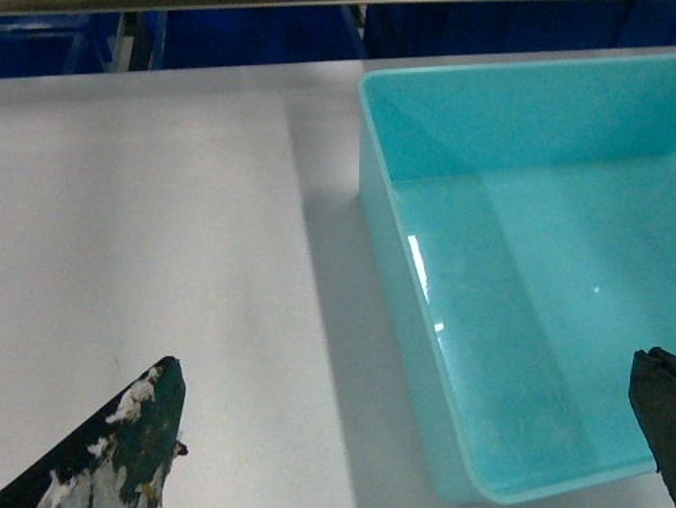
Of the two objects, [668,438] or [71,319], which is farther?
[71,319]

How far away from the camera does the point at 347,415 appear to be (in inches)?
12.29

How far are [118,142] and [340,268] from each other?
7.80 inches

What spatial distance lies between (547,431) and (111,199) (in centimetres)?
32.2

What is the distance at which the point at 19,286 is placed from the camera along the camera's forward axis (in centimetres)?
34.8

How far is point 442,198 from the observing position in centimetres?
39.4

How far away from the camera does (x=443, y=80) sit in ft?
1.07

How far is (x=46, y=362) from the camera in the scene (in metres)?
0.32

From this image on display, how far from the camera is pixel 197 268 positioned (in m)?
0.36

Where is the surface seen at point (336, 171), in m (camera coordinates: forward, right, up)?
(0.409, -0.001, 0.062)

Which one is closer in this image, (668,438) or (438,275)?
(668,438)

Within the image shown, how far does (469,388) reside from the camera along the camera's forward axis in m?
0.32

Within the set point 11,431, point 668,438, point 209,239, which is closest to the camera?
point 668,438

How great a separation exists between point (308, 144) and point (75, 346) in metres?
0.21

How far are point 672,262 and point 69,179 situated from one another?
1.425 ft

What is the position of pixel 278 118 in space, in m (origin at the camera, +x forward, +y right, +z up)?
(0.437, -0.048, 0.108)

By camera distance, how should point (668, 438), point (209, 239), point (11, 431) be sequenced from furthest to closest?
1. point (209, 239)
2. point (11, 431)
3. point (668, 438)

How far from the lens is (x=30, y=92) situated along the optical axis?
0.44m

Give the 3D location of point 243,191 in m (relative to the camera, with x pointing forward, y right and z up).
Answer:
(0.395, -0.068, 0.045)

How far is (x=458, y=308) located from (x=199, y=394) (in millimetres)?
166

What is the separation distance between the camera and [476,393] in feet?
1.05

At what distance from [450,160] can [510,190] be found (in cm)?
5.3

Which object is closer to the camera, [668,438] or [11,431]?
[668,438]
